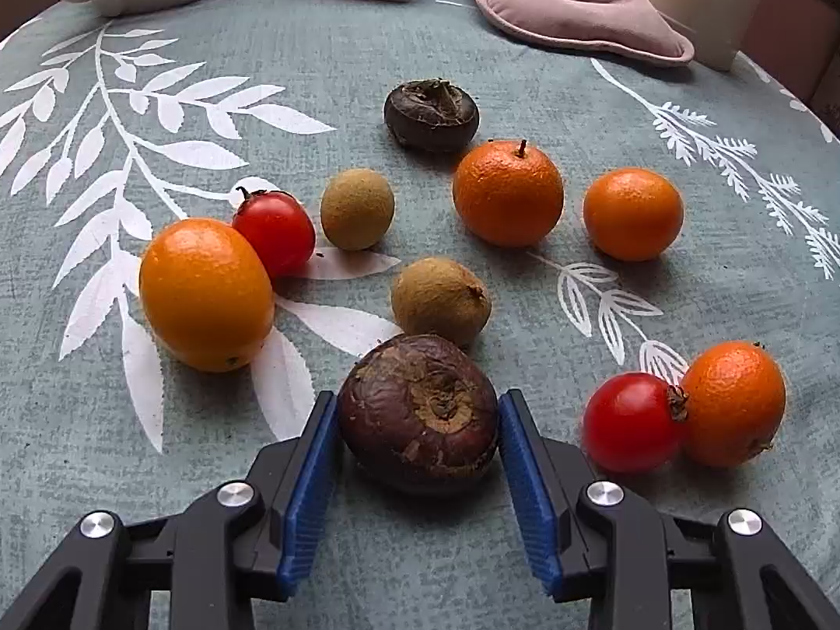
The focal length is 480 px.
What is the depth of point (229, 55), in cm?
23.8
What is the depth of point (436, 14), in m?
0.301
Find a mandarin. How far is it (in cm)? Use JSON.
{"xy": [733, 404], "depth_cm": 10.8}
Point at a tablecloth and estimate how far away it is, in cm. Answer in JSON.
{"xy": [36, 468], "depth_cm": 9.7}
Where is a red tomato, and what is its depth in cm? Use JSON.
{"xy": [274, 233], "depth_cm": 14.2}
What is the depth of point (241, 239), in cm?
12.6
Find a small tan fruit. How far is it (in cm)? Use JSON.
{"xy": [441, 301], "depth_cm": 13.1}
